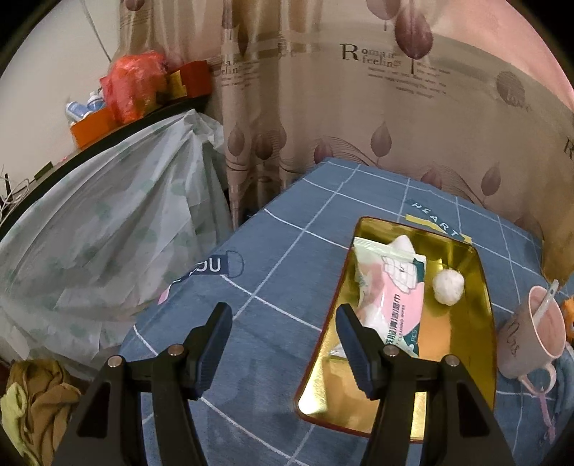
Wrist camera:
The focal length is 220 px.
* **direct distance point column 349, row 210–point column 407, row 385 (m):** 0.327
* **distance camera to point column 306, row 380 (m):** 0.134
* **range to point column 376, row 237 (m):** 0.268
